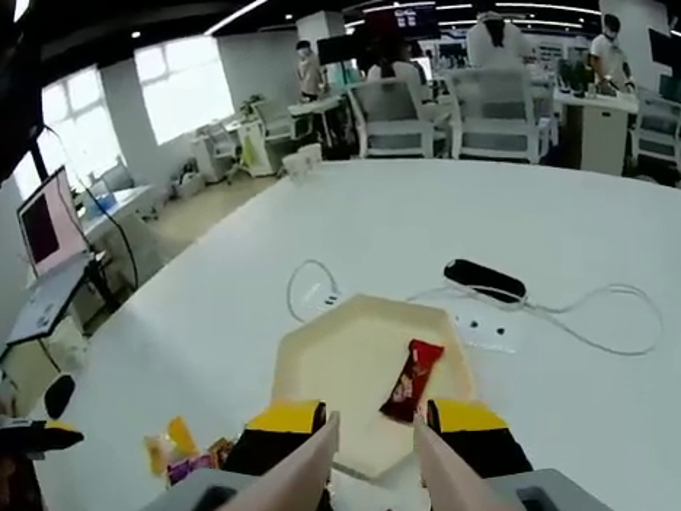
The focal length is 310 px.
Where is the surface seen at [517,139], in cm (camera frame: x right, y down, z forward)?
(91.3, -62.4, 133.9)

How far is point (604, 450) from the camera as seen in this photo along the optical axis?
154mm

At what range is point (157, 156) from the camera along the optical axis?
161.03 inches

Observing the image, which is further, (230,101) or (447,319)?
(230,101)

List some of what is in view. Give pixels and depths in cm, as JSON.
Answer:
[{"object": "red-brown snack bar", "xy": [413, 379], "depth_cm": 27.6}, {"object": "tan hexagonal tray", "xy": [328, 363], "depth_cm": 33.6}]

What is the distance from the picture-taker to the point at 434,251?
0.471m

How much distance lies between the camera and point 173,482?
8.94 inches

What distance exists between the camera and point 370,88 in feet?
5.376

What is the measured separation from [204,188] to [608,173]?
505.2 cm

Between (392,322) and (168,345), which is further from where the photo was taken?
(168,345)

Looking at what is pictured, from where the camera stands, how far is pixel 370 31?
6.766ft

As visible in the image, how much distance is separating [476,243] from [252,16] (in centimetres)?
620.1

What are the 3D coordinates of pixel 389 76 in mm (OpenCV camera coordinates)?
(258, -1051, 1565)

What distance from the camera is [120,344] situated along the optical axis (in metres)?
0.458

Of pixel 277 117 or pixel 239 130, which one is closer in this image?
pixel 277 117

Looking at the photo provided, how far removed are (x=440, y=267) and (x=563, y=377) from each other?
9.46 inches

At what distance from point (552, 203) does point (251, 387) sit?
2.022 feet

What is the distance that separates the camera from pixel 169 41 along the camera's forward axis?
3626mm
